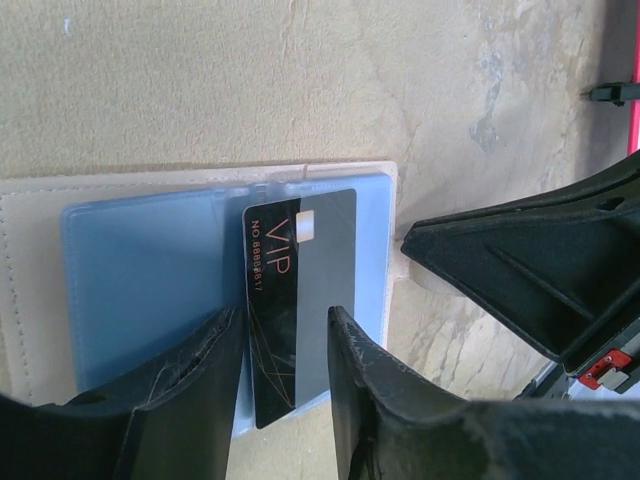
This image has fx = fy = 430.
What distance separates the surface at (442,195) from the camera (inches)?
9.5 in
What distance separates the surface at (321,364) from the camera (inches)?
7.1 in
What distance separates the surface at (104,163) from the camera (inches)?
4.6 in
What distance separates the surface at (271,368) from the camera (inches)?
6.3 in
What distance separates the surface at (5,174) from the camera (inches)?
4.0 in
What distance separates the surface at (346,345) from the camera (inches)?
4.1 in
